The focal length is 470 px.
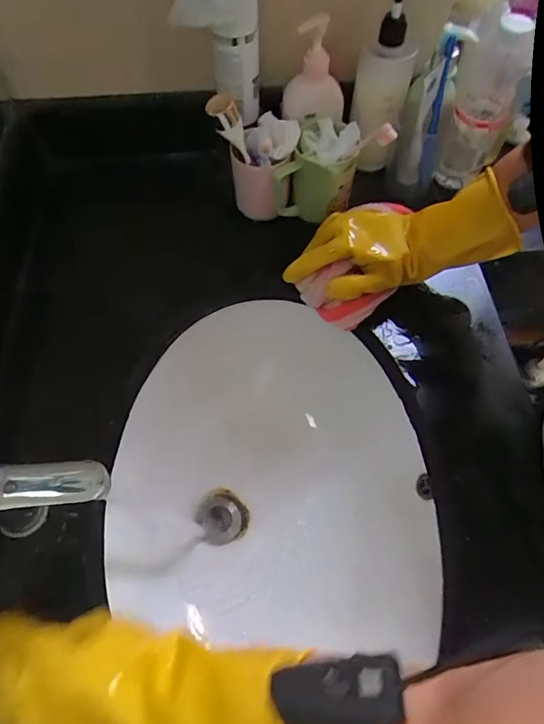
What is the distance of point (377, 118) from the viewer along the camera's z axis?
60.5 cm

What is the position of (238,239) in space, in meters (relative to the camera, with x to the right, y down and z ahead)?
(-0.048, -0.177, 0.672)

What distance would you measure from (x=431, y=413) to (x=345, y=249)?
20.7 cm

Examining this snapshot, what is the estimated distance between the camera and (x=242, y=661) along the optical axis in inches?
13.15

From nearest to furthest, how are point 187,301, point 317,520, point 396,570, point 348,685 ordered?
point 348,685, point 396,570, point 317,520, point 187,301

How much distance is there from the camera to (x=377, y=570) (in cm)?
50.0

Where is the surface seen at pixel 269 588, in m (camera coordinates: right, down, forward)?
(-0.003, 0.261, 0.536)

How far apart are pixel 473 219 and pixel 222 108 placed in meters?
0.295

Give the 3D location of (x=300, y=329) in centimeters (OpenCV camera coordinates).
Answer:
(3.8, -4.2, 60.5)

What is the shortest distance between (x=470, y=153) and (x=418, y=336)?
27.2cm

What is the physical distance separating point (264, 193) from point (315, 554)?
441mm

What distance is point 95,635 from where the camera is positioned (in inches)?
14.17

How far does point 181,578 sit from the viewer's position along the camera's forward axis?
556 mm

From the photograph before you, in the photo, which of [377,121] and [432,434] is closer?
[432,434]

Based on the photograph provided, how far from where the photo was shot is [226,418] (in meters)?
0.606

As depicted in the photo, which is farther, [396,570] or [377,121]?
[377,121]

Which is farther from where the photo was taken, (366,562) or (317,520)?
(317,520)

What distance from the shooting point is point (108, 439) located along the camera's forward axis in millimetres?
494

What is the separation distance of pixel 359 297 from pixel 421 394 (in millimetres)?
133

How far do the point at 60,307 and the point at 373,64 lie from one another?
516mm

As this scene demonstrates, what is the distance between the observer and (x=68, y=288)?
636 millimetres

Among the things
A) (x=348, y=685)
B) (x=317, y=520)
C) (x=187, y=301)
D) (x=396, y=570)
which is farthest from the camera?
(x=187, y=301)

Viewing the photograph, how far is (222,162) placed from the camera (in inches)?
29.46
